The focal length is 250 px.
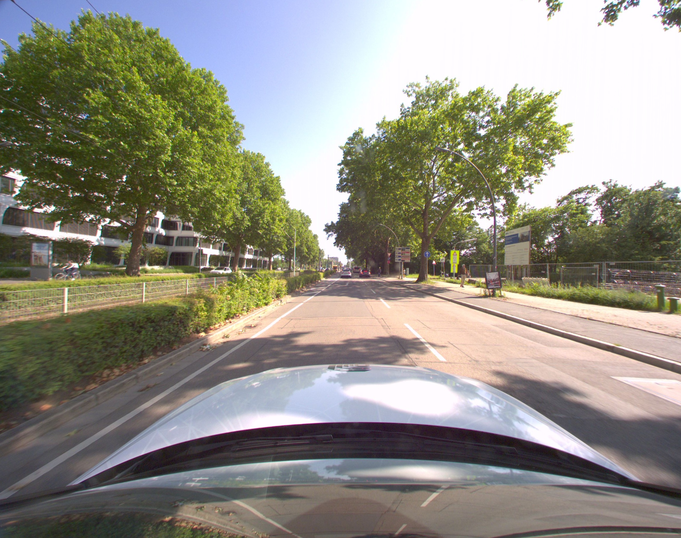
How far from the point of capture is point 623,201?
2837 cm

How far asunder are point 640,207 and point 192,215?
44.8 m

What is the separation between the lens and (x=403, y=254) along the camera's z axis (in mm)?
36711

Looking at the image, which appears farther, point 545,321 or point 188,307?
point 545,321

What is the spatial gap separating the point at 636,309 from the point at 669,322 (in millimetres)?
3034

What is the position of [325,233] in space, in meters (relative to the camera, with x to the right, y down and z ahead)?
(-4.25, -7.14, 53.53)

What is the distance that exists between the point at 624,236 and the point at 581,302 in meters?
19.1

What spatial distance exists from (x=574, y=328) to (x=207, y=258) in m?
69.3

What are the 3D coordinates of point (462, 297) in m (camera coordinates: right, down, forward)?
(6.66, 1.69, 14.45)

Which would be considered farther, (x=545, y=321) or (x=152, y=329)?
(x=545, y=321)

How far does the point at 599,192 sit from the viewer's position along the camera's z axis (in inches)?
1189

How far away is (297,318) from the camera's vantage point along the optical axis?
8.29 meters

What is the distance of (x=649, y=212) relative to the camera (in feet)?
77.0

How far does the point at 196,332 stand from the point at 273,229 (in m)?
45.4

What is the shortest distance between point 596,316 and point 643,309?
344 cm

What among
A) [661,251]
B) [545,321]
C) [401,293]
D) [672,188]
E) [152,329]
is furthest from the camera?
[672,188]

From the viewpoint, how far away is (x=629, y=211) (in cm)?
2461

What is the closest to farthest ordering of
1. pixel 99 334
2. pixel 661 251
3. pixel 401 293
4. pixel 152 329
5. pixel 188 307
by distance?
1. pixel 99 334
2. pixel 152 329
3. pixel 188 307
4. pixel 401 293
5. pixel 661 251

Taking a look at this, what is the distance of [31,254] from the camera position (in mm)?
22579

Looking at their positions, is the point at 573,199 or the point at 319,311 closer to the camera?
the point at 319,311

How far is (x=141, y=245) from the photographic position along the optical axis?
92.0 ft

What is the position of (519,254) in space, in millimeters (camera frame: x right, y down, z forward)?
(20145, -1464, 29510)

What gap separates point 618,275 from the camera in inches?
823
